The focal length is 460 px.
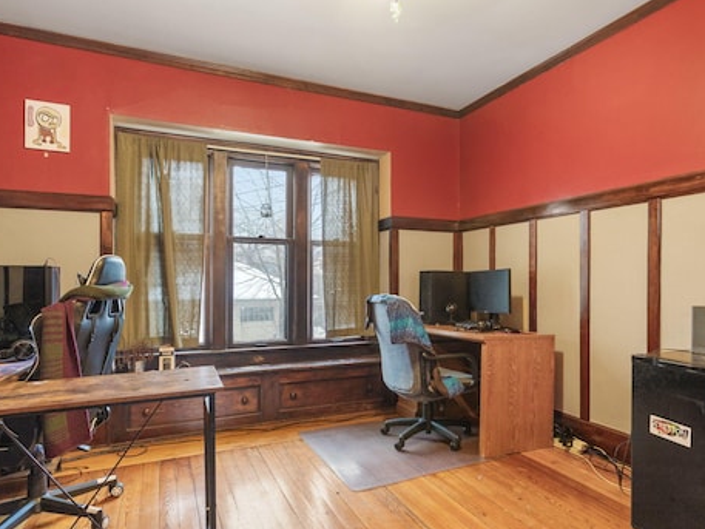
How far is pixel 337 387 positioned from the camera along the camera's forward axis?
13.4 feet

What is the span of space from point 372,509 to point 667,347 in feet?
6.50

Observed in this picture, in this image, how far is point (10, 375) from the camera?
2.30 m

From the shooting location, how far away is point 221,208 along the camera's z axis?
4095 millimetres

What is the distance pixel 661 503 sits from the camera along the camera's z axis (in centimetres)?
189

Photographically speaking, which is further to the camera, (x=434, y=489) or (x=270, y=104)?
(x=270, y=104)

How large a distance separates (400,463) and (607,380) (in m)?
1.53

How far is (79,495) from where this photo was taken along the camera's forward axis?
8.52 ft

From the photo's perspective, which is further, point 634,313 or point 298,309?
point 298,309

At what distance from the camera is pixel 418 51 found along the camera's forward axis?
3.52 meters

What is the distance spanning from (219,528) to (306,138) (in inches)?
120

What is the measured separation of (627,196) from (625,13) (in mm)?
1187

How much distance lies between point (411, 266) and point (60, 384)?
309 cm

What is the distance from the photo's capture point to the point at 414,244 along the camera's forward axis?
442 cm

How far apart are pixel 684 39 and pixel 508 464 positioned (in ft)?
9.27

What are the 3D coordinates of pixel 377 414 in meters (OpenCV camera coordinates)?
(0.24, 1.38, 4.13)

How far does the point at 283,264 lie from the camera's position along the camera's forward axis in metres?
4.36

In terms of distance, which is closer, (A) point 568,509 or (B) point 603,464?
(A) point 568,509

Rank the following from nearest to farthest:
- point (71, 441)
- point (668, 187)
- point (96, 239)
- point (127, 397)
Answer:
1. point (127, 397)
2. point (71, 441)
3. point (668, 187)
4. point (96, 239)

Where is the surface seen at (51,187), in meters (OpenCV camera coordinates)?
(-2.08, -0.53, 3.46)

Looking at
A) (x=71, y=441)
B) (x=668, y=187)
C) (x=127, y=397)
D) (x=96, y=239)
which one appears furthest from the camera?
(x=96, y=239)

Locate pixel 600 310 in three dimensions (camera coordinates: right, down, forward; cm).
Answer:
(175, 32, 301)

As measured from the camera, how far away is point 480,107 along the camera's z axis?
4361 millimetres
